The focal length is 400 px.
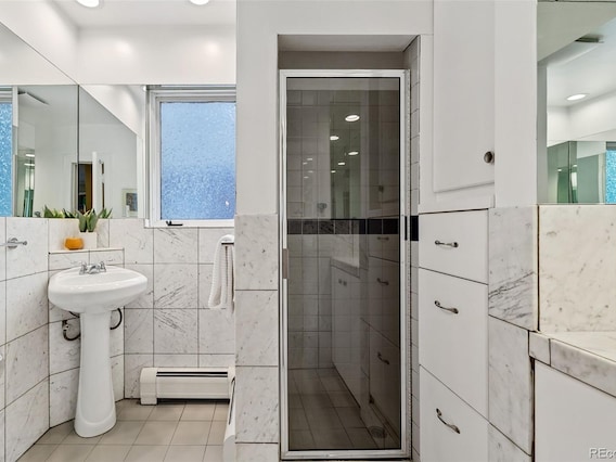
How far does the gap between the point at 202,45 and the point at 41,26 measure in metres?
0.98

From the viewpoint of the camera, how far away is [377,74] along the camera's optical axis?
6.36 ft

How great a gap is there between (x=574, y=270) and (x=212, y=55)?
2.73 m

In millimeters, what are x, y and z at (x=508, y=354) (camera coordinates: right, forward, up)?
(568, 1137, -349)

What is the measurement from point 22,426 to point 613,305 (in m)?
2.70

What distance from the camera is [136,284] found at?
2.45 m

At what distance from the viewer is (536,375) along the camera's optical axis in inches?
40.0

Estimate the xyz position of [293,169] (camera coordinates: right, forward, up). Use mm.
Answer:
(-70, 1932, 293)

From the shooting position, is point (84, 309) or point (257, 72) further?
point (84, 309)

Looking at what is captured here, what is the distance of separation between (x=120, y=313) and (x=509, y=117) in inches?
103

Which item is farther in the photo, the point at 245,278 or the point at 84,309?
the point at 84,309

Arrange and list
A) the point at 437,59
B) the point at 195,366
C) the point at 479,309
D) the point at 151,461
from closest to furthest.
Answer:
the point at 479,309
the point at 437,59
the point at 151,461
the point at 195,366

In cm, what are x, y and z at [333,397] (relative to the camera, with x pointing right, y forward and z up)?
(12, 196, -81)

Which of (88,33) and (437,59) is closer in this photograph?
(437,59)

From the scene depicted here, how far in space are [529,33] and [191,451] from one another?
2402 millimetres

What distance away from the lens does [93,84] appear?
2.88m

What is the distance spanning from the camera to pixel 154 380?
2760 mm

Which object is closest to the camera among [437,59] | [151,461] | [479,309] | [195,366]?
[479,309]

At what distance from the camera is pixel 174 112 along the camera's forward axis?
301 centimetres

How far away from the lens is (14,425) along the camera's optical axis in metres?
2.09

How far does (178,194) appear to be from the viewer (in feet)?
9.88

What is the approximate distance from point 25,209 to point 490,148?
2412mm

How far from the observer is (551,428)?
3.13 feet
